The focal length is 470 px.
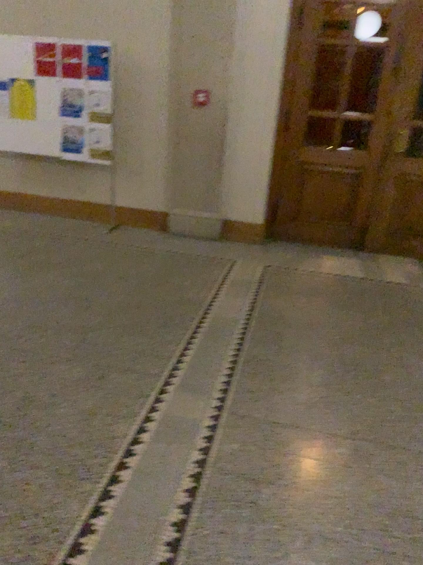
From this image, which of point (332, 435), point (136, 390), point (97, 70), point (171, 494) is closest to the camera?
point (171, 494)

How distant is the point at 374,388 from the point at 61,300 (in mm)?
2207

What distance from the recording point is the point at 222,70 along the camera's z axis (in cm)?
480

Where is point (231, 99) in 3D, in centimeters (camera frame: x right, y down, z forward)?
(22, -186, 491)

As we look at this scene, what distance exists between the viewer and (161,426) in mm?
2186

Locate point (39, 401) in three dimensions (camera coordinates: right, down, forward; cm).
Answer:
(-83, 61, 227)

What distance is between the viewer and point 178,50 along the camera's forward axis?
477cm

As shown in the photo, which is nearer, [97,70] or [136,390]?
[136,390]

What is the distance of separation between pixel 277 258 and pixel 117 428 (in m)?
3.09

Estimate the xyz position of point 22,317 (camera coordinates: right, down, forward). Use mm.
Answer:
(-1244, 273, 3076)

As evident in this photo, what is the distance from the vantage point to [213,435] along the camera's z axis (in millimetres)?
2158

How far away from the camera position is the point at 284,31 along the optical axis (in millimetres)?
4613

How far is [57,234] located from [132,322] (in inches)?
85.8

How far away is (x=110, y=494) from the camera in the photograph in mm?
1773

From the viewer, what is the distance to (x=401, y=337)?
3.32 metres

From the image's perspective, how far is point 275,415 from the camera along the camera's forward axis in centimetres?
234

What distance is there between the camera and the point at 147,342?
2.94 metres

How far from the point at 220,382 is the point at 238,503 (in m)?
0.85

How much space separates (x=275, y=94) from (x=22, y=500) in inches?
172

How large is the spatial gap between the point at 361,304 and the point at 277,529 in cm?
246

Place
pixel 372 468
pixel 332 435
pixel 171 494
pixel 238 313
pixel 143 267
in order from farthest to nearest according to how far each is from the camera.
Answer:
pixel 143 267 → pixel 238 313 → pixel 332 435 → pixel 372 468 → pixel 171 494

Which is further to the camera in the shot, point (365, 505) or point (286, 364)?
point (286, 364)
